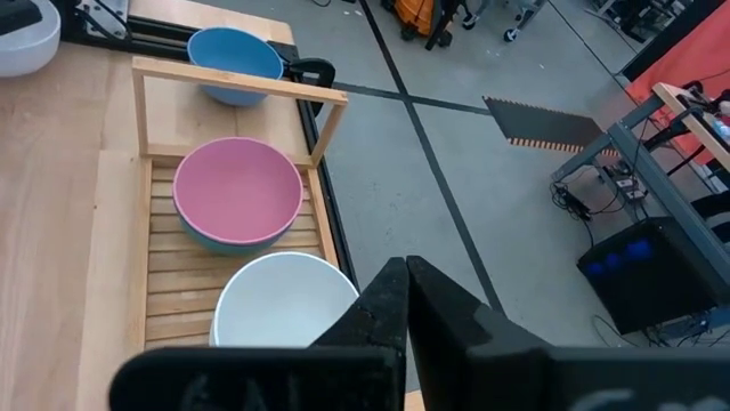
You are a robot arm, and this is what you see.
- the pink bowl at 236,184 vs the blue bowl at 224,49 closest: The pink bowl
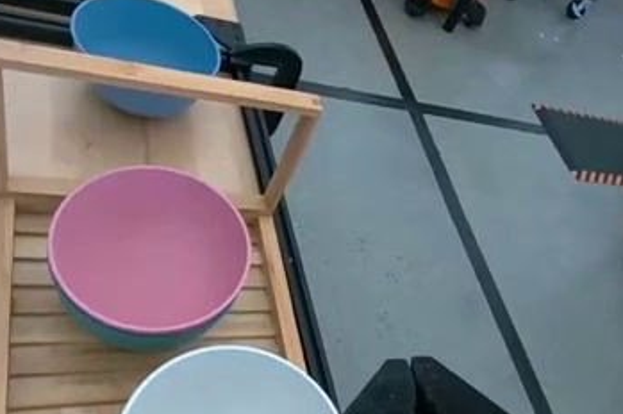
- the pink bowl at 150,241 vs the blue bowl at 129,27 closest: The pink bowl
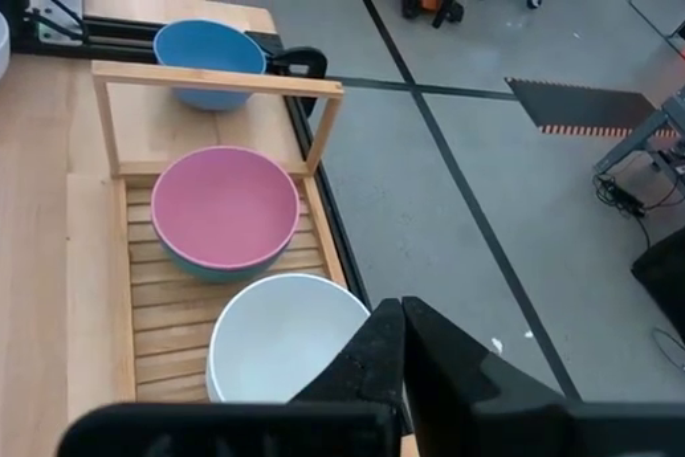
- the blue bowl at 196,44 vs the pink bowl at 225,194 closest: The pink bowl
